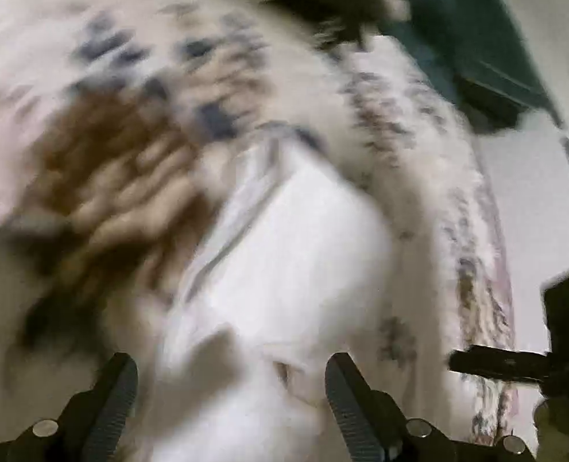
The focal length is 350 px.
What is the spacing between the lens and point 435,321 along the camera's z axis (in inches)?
18.49

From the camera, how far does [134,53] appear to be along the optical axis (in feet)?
0.834

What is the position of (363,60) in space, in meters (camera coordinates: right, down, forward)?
(0.157, -0.320, 0.595)

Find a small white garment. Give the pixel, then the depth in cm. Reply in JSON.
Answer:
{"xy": [285, 289], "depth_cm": 28.6}

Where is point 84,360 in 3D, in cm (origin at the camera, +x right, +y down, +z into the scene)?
(-11.3, 7.3, 16.7)

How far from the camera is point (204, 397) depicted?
20.6 centimetres

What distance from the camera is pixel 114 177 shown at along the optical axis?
0.216 metres

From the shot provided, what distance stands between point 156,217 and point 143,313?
6.7cm

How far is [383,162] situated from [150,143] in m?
0.353

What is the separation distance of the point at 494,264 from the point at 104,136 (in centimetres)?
91.9

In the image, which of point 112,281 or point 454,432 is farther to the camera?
point 454,432

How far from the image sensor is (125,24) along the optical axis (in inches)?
10.12

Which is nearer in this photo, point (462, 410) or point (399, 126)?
point (462, 410)

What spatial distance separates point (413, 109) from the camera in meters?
0.690

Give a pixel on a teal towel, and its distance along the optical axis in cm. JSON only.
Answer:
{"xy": [474, 25], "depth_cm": 76.8}

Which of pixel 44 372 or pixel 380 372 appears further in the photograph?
pixel 380 372

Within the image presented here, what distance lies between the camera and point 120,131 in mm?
228

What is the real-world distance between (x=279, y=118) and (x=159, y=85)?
0.136 meters

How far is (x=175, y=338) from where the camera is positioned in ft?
0.672
